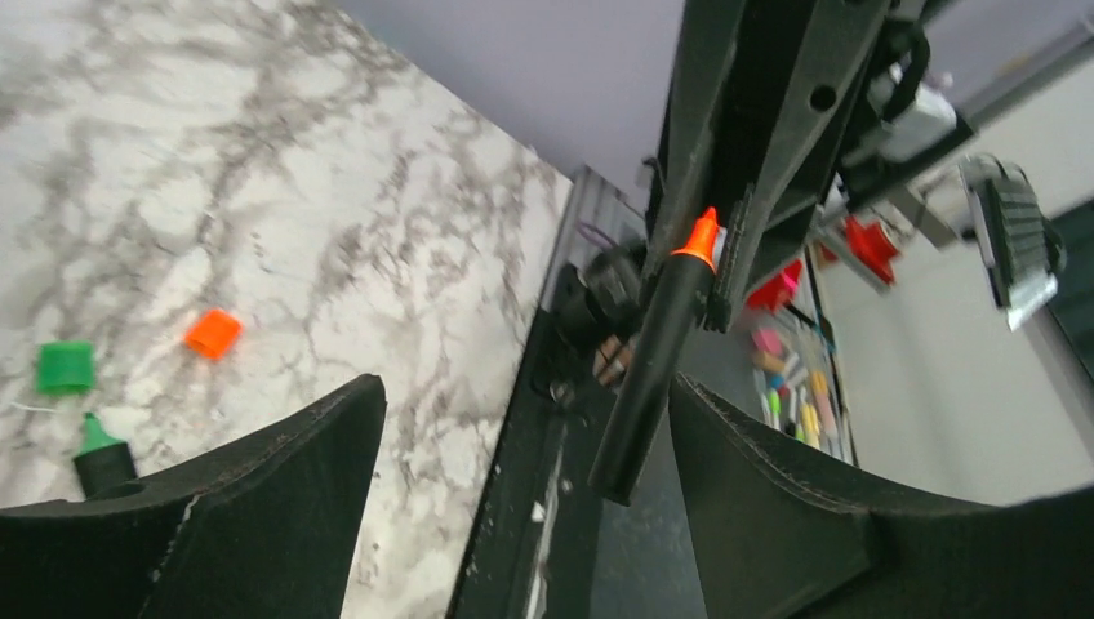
> Confirm or deny: the small orange plastic cap at column 210, row 338 is wider than 1 cm.
Yes.
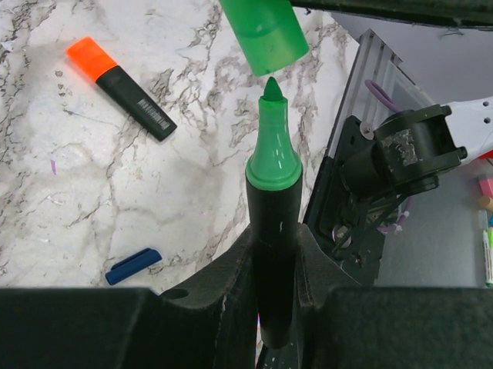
> Confirm or deny: the highlighter at column 85, row 53 is wider than 6 cm.
No.
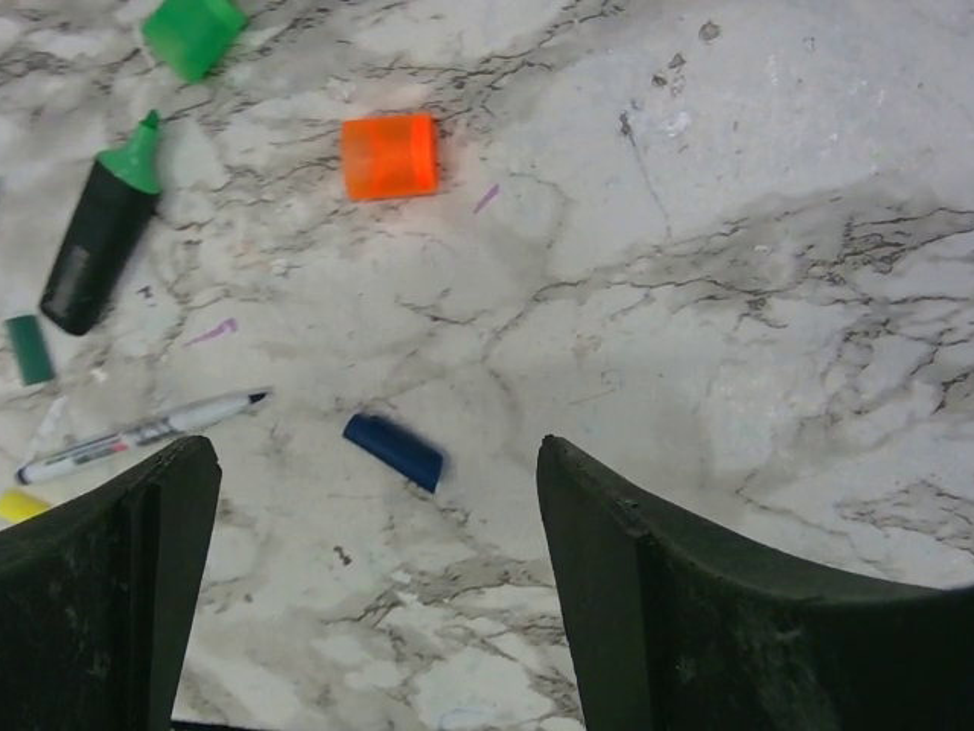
> Confirm or deny: the orange cap at column 387, row 143 is wider than 2 cm.
Yes.
